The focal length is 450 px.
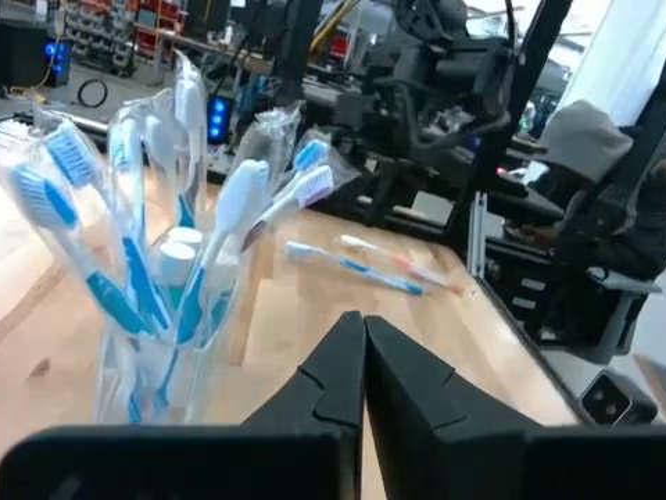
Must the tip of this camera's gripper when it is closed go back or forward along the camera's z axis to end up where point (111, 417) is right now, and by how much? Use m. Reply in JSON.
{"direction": "forward", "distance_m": 0.130}

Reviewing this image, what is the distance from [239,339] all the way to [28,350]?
0.428ft

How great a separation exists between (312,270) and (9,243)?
0.832 ft

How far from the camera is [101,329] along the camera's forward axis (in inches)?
11.60

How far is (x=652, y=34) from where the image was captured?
307.0 cm

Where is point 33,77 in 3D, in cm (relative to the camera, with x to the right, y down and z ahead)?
(-232.0, -134.0, 340.7)

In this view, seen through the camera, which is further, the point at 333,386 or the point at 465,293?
the point at 465,293

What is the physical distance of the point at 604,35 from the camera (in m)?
3.158

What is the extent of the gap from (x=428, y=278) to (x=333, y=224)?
12.9 centimetres

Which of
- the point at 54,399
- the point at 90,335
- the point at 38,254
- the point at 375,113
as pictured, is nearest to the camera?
the point at 54,399

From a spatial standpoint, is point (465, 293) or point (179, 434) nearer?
point (179, 434)

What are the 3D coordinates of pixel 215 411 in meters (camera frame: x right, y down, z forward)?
(-0.069, 0.096, 0.262)

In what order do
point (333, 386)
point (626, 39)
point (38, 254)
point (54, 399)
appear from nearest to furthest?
point (333, 386) → point (54, 399) → point (38, 254) → point (626, 39)

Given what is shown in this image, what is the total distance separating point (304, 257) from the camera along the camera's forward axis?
0.448 meters

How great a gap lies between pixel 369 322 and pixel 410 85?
1.362 ft

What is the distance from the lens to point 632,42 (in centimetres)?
311.3

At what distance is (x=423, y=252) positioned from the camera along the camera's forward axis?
525 millimetres

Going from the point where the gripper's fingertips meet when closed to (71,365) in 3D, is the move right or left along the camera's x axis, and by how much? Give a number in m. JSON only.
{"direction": "left", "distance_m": 0.165}

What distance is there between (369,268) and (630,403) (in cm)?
24.7

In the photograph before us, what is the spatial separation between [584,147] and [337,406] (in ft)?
4.114

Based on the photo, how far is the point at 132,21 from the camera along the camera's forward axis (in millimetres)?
3681

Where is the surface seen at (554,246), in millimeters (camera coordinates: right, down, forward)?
(405, -6, 831)

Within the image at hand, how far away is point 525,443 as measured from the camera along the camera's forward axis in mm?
37

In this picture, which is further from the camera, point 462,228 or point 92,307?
point 462,228

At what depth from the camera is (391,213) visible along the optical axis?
0.608 metres

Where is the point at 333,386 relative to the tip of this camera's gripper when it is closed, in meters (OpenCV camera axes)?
(-0.007, 0.001, -0.040)

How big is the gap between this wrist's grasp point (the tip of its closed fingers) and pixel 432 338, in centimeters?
28.7
